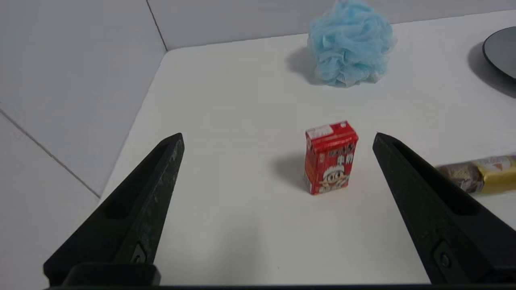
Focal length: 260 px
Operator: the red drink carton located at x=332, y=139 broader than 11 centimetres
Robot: No
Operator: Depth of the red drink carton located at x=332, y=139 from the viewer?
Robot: About 262 millimetres
